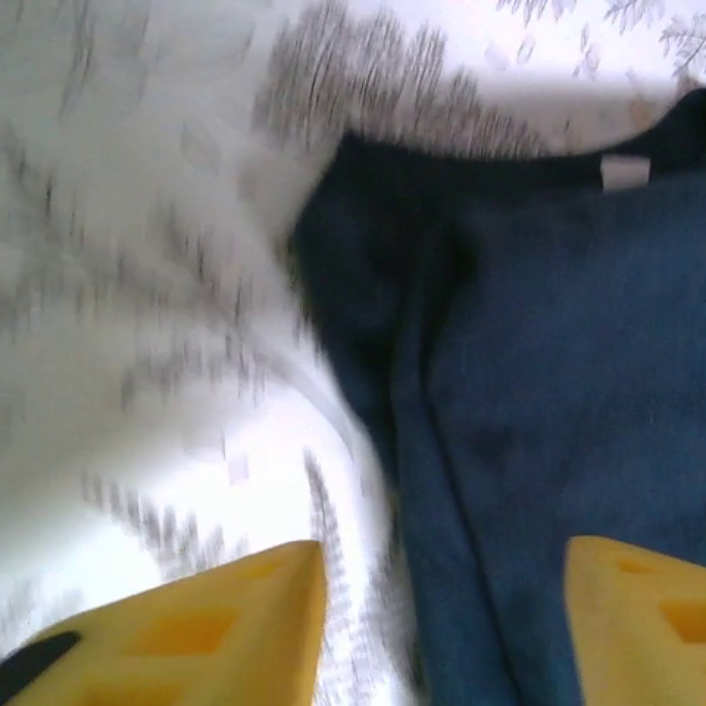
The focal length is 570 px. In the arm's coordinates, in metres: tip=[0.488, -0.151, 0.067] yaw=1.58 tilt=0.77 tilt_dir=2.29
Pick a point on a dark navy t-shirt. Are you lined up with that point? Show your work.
Dark navy t-shirt: pixel (655, 366)
Where the gripper would land if lowered vertically: (324, 508)
Gap right in the picture ≈ 0.093 m
Gap up in the picture ≈ 0.031 m
Picture right, in the arm's axes = (cos(yaw), sin(yaw)) = (cos(1.58), sin(1.58)) = (-0.009, 1.000)
Picture up, in the arm's axes = (-sin(yaw), cos(yaw)) = (-1.000, -0.009)
Move = gap right · picture right + gap up · picture up = 0.093 · (-0.009, 1.000) + 0.031 · (-1.000, -0.009) = (-0.032, 0.093) m
Target = tip + move = (0.488, -0.151) + (-0.032, 0.093) = (0.456, -0.058) m
Length of the move = √((-0.032)² + 0.093²) = 0.098 m
Lined up (within 0.02 m)? 0.098 ≥ 0.02, so no
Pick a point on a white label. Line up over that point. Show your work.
White label: pixel (622, 172)
Where the gripper would land if lowered vertically: (324, 508)
Gap right in the picture ≈ 0.103 m
Gap up in the picture ≈ 0.095 m
Picture right, in the arm's axes = (cos(yaw), sin(yaw)) = (cos(1.58), sin(1.58)) = (-0.009, 1.000)
Picture up, in the arm's axes = (-sin(yaw), cos(yaw)) = (-1.000, -0.009)
Move = gap right · picture right + gap up · picture up = 0.103 · (-0.009, 1.000) + 0.095 · (-1.000, -0.009) = (-0.096, 0.102) m
Target = tip + move = (0.488, -0.151) + (-0.096, 0.102) = (0.392, -0.049) m
Length of the move = √((-0.096)² + 0.102²) = 0.140 m
Already lined up (within 0.02 m)? 0.140 ≥ 0.02, so no
